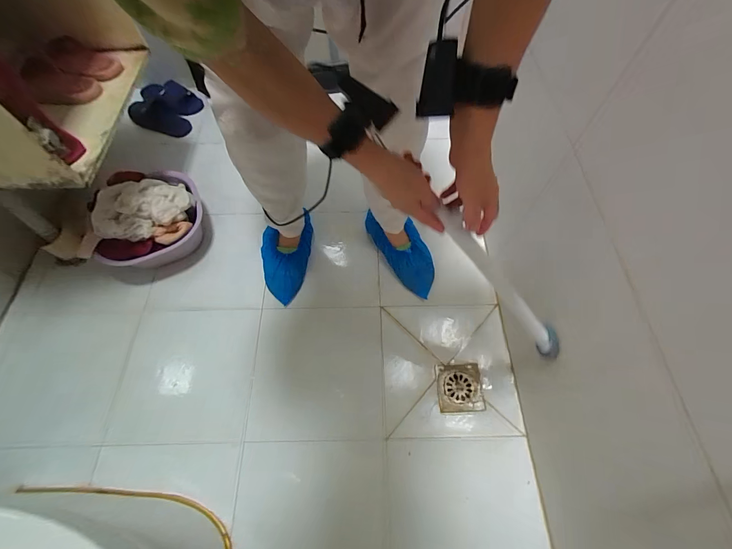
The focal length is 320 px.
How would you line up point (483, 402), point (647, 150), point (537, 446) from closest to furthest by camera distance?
1. point (647, 150)
2. point (537, 446)
3. point (483, 402)

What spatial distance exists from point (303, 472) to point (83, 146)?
763 millimetres

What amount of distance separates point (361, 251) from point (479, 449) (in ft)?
1.755

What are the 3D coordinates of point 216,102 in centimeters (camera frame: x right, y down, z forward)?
(-21.4, -24.7, 46.1)

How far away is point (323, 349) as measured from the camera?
781mm

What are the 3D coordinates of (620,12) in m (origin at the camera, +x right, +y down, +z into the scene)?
(0.302, -0.311, 0.382)

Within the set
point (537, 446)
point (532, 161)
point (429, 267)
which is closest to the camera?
point (532, 161)

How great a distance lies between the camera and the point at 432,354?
29.97 inches

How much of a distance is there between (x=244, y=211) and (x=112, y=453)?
2.354 feet

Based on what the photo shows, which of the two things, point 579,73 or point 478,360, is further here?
point 478,360

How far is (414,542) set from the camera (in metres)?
0.600

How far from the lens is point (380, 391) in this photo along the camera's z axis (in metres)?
0.719

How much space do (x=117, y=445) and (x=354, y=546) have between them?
53.0 cm

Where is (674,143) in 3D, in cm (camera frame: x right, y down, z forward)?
(37.0, -15.7, 38.5)

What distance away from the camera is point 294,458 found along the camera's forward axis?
2.209ft

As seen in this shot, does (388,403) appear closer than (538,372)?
No

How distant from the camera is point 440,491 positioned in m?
0.638

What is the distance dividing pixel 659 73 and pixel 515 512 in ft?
2.387

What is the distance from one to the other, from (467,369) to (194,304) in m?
0.707

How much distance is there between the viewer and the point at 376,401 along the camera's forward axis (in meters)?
0.712

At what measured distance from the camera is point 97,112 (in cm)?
65.5

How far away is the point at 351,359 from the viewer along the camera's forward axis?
768 mm
